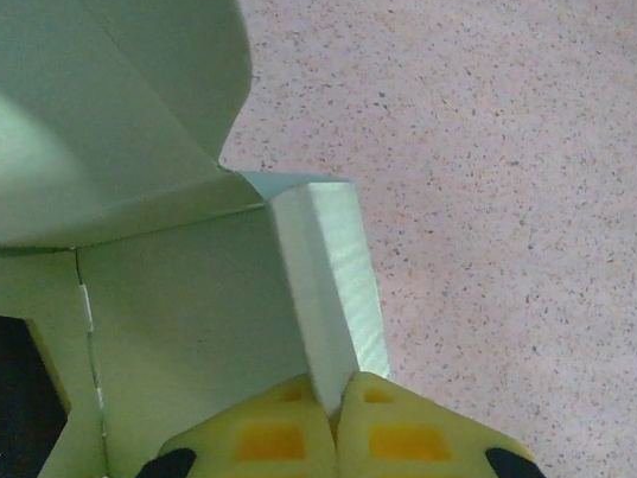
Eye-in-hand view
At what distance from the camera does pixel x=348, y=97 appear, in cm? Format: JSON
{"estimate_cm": 29.5}

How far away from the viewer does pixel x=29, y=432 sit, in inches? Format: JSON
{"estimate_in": 5.3}

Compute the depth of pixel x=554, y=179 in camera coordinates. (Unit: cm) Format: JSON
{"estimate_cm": 33.5}

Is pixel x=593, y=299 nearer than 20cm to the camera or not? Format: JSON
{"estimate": false}

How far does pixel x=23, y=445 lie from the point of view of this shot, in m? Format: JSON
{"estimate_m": 0.132}

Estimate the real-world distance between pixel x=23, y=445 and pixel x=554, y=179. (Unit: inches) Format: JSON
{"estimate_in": 13.5}

